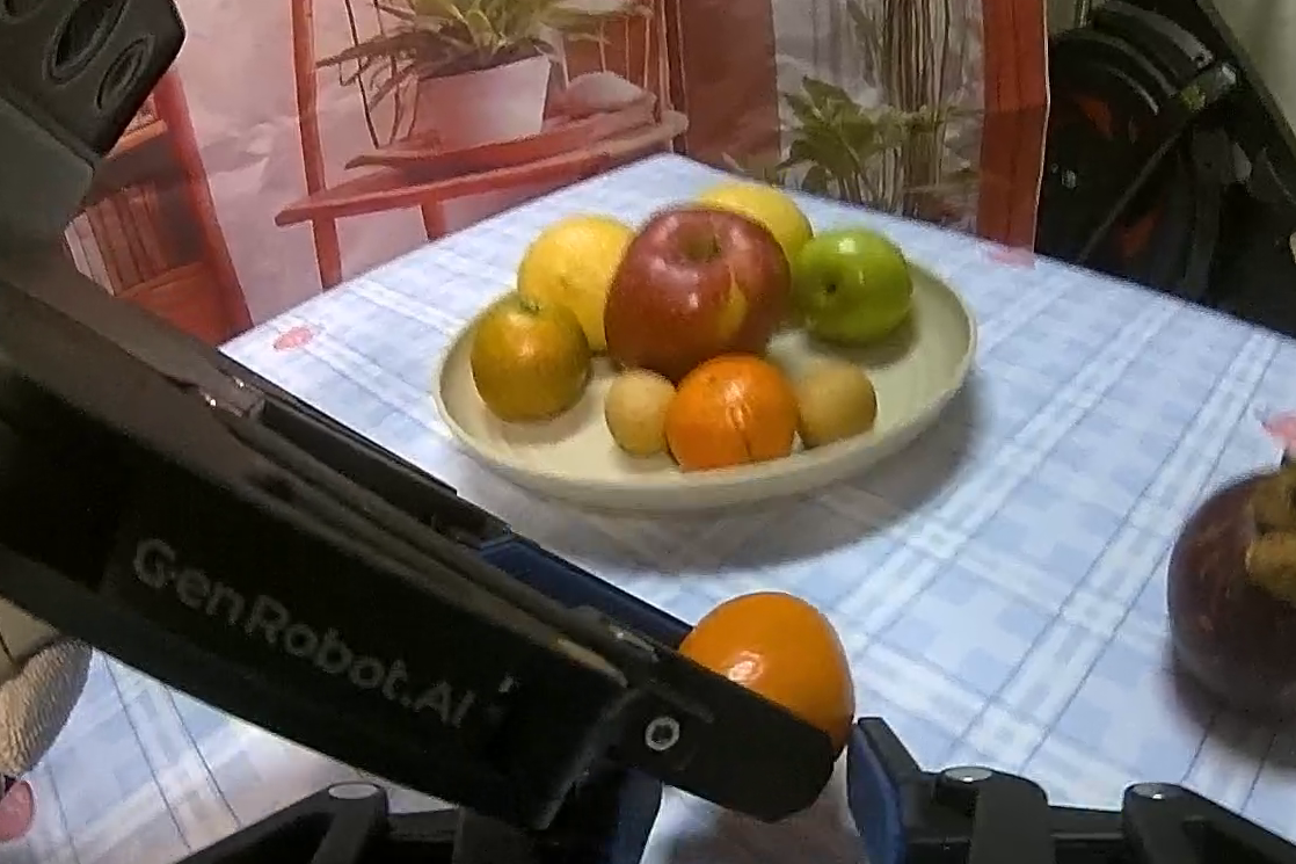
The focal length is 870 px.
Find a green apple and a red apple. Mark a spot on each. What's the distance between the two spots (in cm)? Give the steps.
Green apple: pixel (853, 285), depth ≈ 30.6 cm
Red apple: pixel (705, 281), depth ≈ 26.9 cm
Gap in the image plane ≈ 5.3 cm
Depth gap = 30.6 - 26.9 = 3.7 cm
Straight-line distance = √(gap in the image plane² + depth gap²) = √(5.3² + 3.7²) = 6.5 cm
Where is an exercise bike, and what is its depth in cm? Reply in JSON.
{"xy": [1181, 181], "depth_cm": 94.7}
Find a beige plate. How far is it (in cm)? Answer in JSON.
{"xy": [563, 443], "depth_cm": 29.0}
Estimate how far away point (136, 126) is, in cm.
64.0
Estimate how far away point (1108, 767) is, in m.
0.18
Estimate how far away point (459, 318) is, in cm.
38.8
